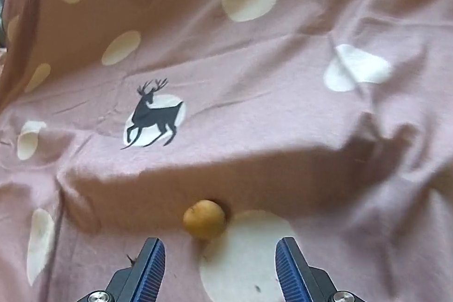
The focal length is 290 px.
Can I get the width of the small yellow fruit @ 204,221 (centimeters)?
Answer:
about 3 cm
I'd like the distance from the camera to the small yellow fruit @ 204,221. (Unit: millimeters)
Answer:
about 184 mm
